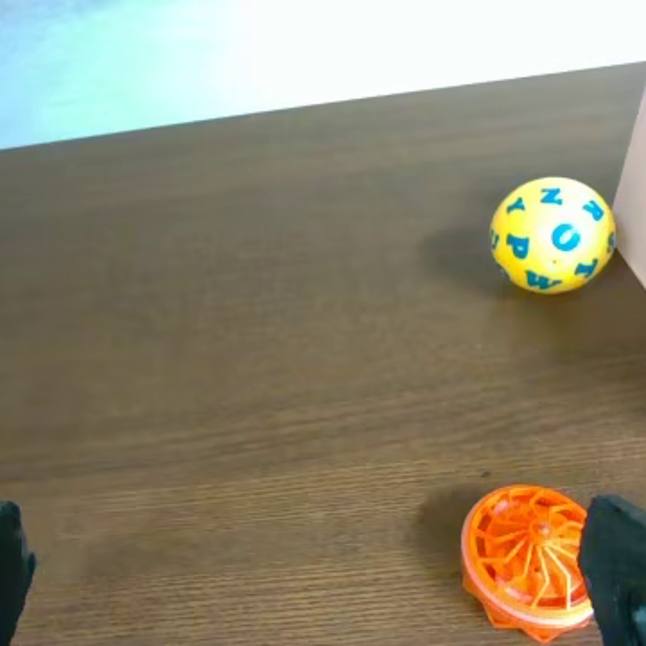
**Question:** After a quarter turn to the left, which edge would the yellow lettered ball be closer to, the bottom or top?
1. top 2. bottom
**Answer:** 1. top

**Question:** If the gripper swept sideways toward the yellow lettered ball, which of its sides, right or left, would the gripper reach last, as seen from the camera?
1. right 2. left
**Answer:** 1. right

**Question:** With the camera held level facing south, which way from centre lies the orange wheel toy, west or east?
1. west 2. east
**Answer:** 1. west

